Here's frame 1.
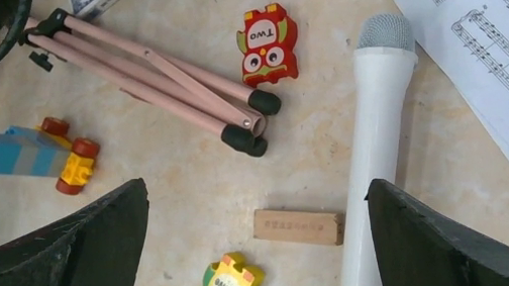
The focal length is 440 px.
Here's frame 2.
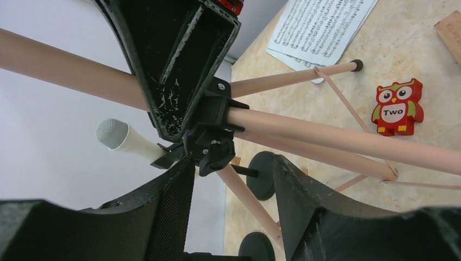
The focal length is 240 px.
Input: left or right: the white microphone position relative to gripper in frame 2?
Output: left
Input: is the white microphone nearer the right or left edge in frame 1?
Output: right
